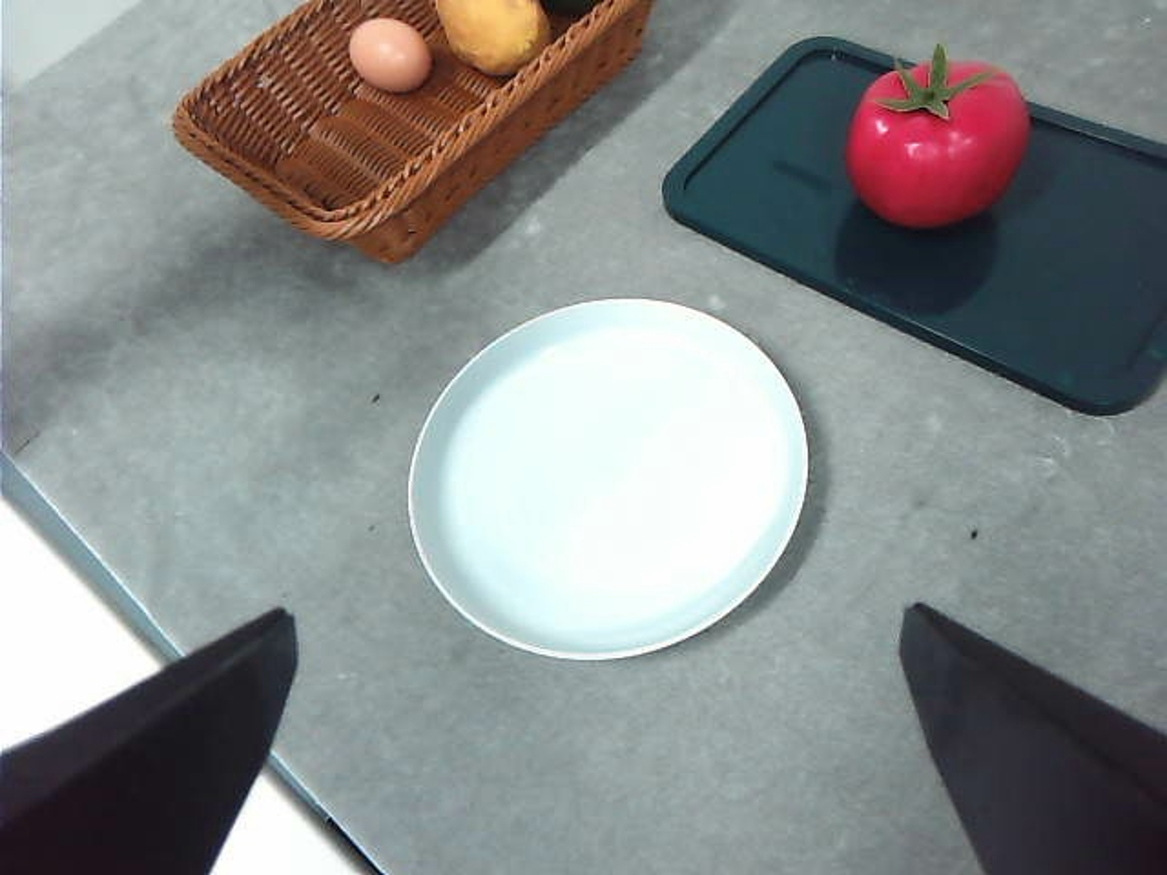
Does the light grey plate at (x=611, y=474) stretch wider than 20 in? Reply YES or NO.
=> NO.
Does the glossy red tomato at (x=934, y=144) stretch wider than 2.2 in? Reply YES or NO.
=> YES.
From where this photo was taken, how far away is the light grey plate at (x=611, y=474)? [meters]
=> 0.39 m.
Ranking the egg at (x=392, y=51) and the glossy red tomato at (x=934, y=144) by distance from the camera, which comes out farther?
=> The egg.
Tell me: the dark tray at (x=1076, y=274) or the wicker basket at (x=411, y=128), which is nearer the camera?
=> The dark tray.
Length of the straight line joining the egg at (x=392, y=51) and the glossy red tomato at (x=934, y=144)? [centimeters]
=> 33 cm.
